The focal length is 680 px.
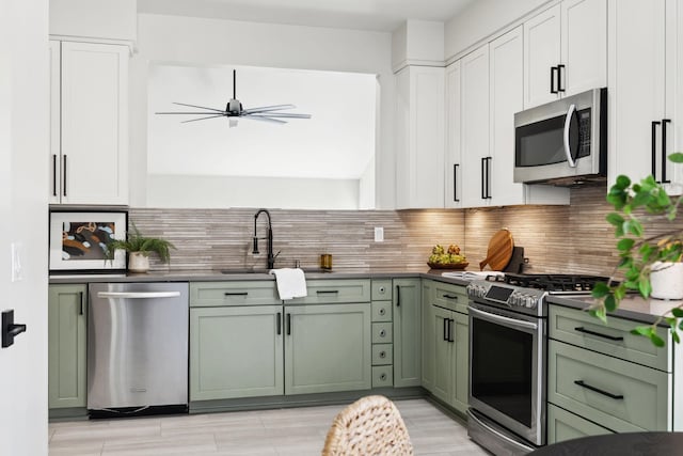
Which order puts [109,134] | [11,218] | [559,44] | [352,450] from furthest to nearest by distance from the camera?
[109,134] → [559,44] → [11,218] → [352,450]

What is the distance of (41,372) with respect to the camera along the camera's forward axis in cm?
217

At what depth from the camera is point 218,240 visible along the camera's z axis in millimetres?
4922

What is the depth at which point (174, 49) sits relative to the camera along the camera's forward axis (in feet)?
15.7

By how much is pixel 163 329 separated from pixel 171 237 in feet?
2.73

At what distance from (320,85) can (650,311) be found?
5828 mm

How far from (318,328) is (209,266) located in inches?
38.2

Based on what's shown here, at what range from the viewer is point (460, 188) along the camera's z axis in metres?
4.75

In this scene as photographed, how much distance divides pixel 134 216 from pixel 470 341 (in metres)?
2.45

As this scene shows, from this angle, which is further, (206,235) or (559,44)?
(206,235)

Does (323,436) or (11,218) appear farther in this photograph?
(323,436)

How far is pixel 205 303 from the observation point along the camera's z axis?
4.32m

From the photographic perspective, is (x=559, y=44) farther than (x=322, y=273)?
No

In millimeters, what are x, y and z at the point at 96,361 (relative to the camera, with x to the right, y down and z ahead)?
(-1502, 818, 4172)

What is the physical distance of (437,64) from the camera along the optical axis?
495cm

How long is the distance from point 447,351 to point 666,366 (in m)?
1.99

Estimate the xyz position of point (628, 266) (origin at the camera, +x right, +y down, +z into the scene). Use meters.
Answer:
(0.35, 0.05, 0.84)

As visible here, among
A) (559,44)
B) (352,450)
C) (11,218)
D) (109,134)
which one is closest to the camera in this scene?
(352,450)

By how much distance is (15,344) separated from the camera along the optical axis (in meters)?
1.88

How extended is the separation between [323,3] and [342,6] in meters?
0.14

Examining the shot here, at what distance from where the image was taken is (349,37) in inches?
202

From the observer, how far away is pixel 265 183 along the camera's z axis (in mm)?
9898

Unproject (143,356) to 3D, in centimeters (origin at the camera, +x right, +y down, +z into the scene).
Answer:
(-123, 79, 421)
